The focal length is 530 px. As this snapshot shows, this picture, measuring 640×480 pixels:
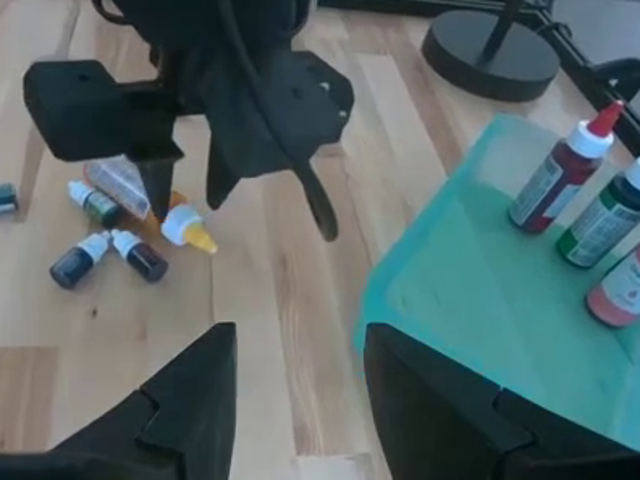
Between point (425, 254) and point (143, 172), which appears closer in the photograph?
point (143, 172)

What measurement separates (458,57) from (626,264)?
1.003ft

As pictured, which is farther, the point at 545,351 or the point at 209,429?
the point at 545,351

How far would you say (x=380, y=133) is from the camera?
1.712ft

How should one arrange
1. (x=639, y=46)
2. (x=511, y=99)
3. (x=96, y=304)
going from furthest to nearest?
1. (x=639, y=46)
2. (x=511, y=99)
3. (x=96, y=304)

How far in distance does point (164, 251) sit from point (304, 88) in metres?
0.17

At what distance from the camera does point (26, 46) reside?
48.9 cm

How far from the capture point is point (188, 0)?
173 millimetres

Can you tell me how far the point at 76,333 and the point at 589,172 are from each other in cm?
38.3

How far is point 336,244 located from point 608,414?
214 millimetres

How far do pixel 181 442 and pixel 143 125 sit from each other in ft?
0.75

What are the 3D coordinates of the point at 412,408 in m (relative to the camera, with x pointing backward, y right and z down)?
(-0.083, 0.014, 0.026)

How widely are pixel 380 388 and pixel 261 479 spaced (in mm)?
219

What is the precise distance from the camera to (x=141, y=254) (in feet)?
1.12

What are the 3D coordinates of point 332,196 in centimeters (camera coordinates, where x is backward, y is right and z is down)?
(-44.7, 0.9, -3.6)

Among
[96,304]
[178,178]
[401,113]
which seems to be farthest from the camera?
[401,113]

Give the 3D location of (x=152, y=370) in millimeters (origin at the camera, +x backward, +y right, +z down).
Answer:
(-309, -102, 80)

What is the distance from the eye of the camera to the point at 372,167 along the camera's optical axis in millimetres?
486

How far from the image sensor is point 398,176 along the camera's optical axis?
19.10 inches

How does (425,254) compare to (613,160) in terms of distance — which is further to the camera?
(613,160)

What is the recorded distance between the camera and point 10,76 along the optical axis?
455mm

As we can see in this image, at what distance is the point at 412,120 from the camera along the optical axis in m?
0.55

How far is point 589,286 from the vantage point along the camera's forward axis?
44.7 cm
